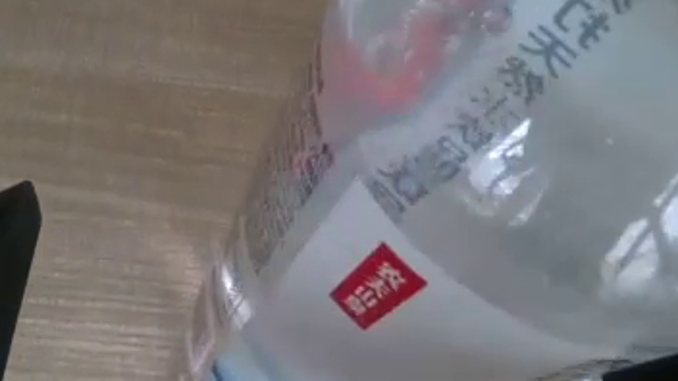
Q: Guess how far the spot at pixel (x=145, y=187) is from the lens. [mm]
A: 215 mm.
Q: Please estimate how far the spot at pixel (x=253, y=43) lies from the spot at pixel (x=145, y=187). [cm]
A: Just about 8.4 cm.
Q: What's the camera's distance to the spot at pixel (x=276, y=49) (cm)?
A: Around 26.7 cm.
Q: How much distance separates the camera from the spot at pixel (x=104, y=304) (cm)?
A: Its depth is about 19.1 cm.
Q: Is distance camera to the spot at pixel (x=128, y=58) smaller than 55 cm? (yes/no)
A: yes
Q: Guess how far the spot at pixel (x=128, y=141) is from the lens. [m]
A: 0.221 m or so.
